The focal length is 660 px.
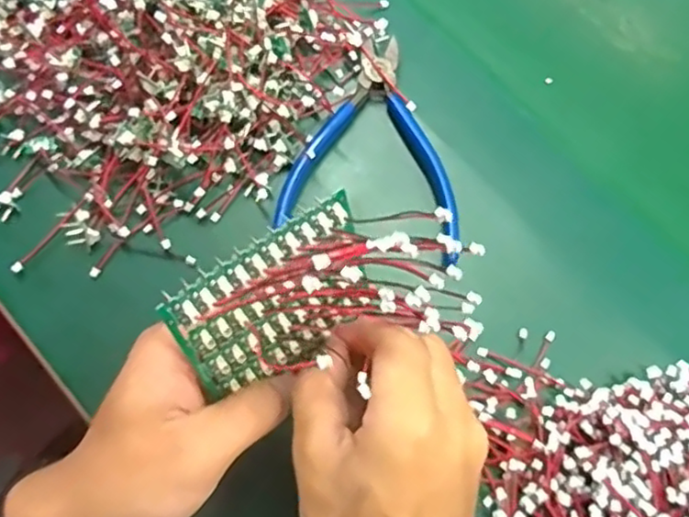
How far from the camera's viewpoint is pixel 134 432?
25.7 cm

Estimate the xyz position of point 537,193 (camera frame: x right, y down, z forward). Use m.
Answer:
(0.292, -0.099, 0.984)

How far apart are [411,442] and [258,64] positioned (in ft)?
0.77

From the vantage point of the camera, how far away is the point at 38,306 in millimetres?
361

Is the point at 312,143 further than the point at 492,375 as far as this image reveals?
Yes

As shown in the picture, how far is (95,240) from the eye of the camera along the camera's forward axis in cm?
36.5

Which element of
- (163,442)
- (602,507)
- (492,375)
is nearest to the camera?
(163,442)

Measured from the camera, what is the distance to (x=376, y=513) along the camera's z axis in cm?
22.6

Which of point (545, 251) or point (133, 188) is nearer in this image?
point (133, 188)

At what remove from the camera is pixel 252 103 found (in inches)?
14.47

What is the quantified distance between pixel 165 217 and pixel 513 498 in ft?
0.78

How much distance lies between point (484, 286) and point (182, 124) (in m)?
0.70

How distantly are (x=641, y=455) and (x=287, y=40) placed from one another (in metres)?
0.28

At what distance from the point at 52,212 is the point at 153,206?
5.7 centimetres

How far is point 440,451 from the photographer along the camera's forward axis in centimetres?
23.0

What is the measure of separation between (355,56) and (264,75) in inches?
2.34

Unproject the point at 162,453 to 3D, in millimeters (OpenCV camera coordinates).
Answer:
(-71, 76, 258)

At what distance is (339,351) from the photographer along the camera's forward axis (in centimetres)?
27.6

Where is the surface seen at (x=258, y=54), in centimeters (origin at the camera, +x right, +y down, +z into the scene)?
(-4.7, -11.2, 36.6)

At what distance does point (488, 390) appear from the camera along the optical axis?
1.116 ft

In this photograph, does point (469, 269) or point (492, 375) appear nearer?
point (492, 375)

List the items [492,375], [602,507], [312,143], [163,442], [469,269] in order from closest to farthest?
[163,442] → [602,507] → [492,375] → [312,143] → [469,269]

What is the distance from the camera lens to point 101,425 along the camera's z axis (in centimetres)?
26.1
